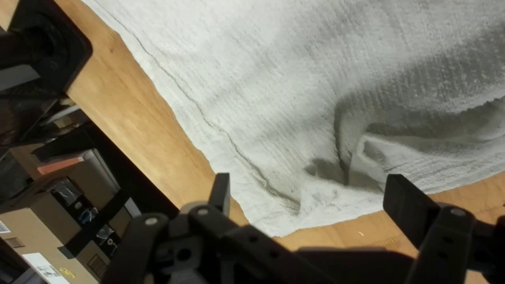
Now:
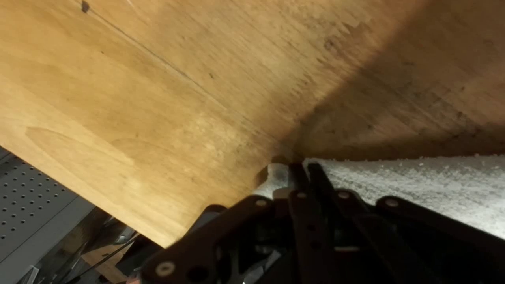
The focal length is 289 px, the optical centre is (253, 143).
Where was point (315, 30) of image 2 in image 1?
out of view
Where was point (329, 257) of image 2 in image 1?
on the gripper
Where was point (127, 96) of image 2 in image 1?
out of view
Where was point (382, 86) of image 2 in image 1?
out of view
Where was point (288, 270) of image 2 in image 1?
on the gripper
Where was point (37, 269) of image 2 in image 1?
out of view
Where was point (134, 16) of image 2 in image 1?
out of view
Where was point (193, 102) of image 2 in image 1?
out of view
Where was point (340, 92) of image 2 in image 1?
out of view
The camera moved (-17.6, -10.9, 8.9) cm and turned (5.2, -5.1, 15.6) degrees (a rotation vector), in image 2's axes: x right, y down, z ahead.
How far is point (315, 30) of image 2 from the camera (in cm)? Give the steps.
Match in image 1: out of view, so can't triangulate
Depth by eye ≈ 13.6 cm
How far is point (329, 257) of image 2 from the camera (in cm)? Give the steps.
Match in image 1: it moves with the camera, so can't triangulate
Depth by eye ≈ 8.2 cm
